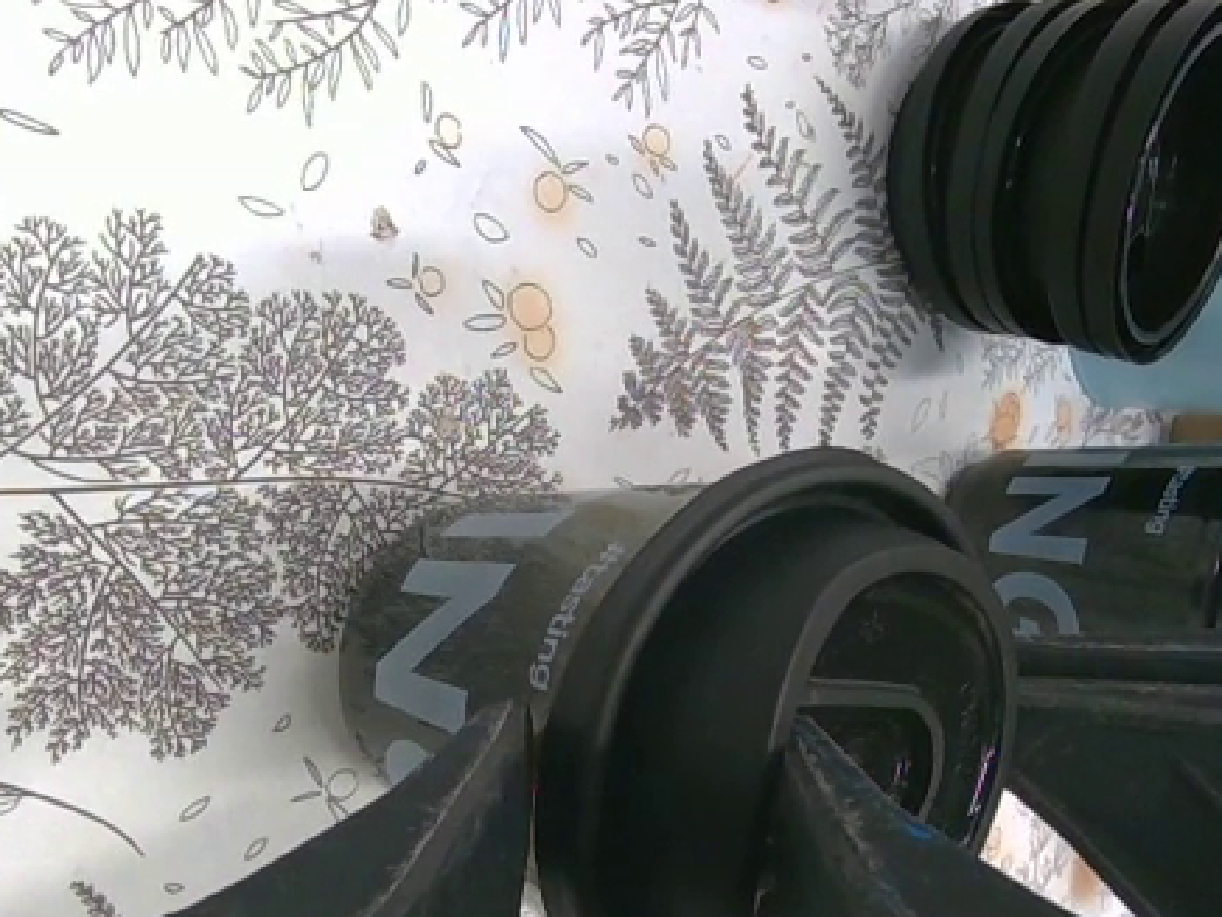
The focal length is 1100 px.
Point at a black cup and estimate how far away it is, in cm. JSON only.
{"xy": [665, 623], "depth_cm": 14.1}
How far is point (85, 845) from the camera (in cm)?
18.5
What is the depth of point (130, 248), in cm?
17.4
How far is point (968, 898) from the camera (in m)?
0.083
